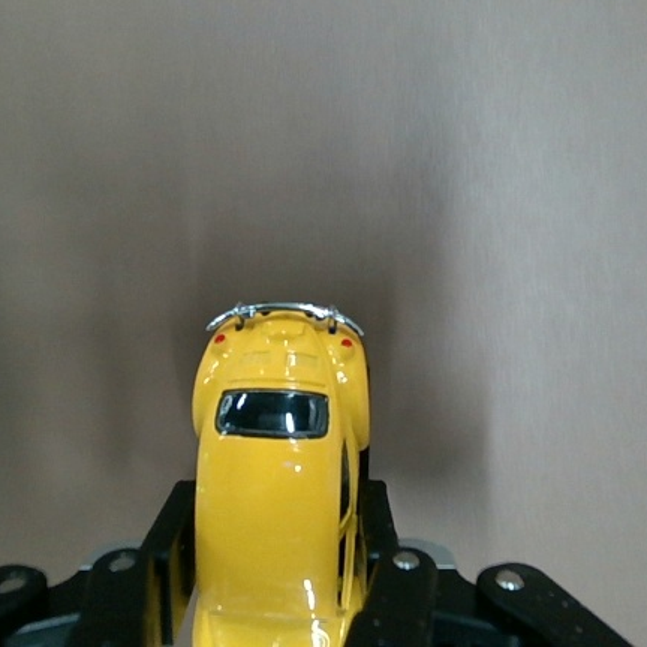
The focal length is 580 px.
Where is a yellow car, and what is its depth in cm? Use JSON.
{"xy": [282, 391], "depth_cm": 13.1}
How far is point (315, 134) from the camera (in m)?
0.16
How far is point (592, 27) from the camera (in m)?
0.15
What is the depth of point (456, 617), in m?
0.11
